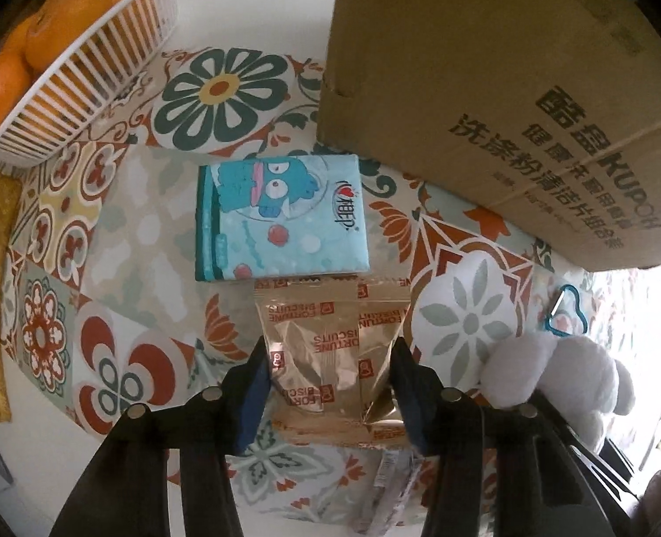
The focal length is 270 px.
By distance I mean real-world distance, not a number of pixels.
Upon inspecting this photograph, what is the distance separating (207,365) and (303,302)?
0.211ft

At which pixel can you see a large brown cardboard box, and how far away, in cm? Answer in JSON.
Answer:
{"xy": [511, 86], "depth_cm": 5.5}

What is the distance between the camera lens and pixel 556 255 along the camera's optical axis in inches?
5.85

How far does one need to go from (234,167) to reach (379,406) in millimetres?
116

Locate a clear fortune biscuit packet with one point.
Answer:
(335, 354)

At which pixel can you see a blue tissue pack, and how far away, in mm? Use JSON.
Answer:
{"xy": [282, 218], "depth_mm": 104}

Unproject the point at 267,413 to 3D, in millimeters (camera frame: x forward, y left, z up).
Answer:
(121, 32, -74)

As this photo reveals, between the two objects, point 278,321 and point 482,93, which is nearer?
point 482,93

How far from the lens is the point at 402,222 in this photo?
0.450 feet

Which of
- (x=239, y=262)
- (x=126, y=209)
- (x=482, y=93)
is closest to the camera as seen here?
(x=482, y=93)

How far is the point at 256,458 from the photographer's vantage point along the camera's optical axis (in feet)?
0.384

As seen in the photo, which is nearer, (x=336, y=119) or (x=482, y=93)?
(x=482, y=93)

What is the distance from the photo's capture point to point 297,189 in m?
0.105

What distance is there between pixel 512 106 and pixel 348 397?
0.122 meters

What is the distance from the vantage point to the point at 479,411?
0.210ft

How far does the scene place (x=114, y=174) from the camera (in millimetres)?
124

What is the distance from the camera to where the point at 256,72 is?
0.460ft

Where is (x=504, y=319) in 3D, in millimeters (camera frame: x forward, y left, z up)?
(139, -106, -31)

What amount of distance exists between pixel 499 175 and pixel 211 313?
15.3 cm

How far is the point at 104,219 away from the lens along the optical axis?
0.398ft
